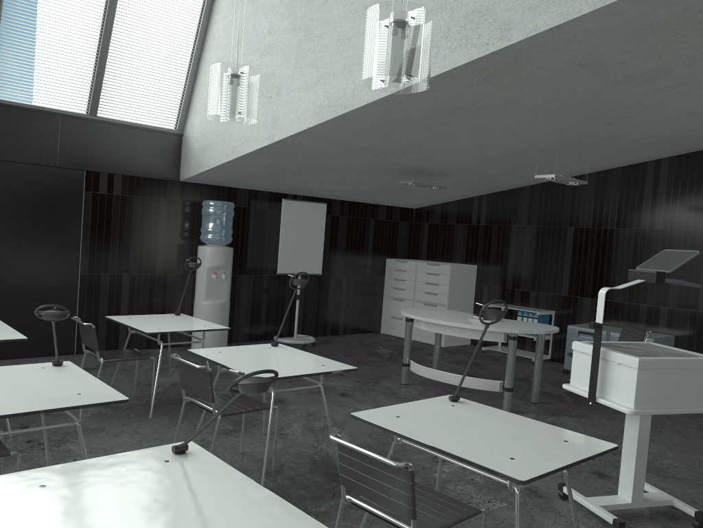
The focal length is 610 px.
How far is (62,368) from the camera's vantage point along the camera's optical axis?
3232mm

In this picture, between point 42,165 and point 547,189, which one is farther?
point 547,189

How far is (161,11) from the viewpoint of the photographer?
21.4 ft

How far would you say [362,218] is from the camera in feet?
29.8

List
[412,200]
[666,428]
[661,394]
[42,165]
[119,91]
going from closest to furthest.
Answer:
[661,394] < [666,428] < [42,165] < [119,91] < [412,200]

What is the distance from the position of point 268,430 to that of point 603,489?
210 cm

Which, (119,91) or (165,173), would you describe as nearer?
(119,91)

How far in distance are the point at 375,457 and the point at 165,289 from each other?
5.55 metres

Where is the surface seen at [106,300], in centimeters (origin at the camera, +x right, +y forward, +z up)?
(-270, 672, -40)

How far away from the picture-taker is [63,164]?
6316 millimetres

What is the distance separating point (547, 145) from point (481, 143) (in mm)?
728

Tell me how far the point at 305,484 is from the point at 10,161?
4.55m

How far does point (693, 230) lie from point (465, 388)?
3101mm

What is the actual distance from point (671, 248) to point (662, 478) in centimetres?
360

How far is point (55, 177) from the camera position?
6.30 metres

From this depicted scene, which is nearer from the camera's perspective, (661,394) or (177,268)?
(661,394)

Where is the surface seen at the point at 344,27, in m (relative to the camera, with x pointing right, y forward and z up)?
(-0.06, 5.02, 1.95)

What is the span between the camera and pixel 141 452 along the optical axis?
2.11 m

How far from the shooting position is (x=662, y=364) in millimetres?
3058

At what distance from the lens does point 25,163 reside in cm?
608

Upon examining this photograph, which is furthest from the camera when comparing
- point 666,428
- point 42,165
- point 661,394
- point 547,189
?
point 547,189

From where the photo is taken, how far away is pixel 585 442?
99.6 inches

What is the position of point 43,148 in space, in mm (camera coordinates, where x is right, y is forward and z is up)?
(-3127, 6183, 1168)
